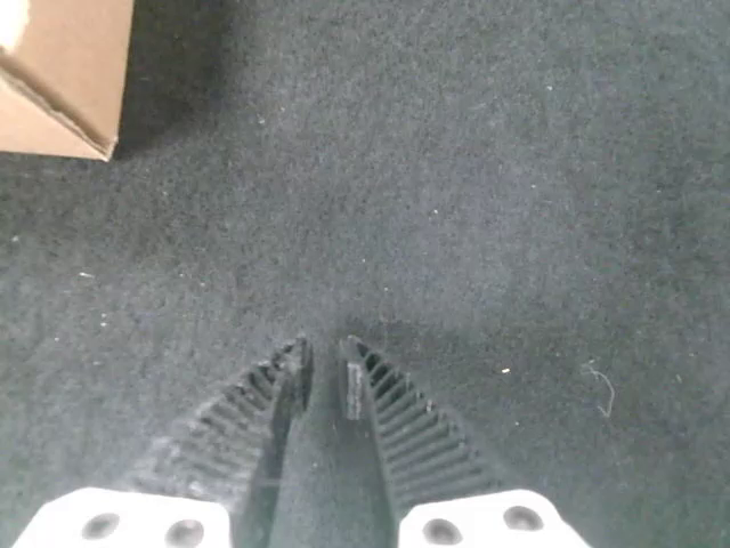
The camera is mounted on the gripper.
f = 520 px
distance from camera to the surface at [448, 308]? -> ~14.4 centimetres.
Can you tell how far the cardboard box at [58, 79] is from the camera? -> ~10.6 centimetres.
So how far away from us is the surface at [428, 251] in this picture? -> ~14.5 centimetres.
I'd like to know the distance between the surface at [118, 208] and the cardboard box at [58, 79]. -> ~4.0 centimetres.
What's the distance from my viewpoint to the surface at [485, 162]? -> ~14.8 centimetres.
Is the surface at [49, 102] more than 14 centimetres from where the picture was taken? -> No.
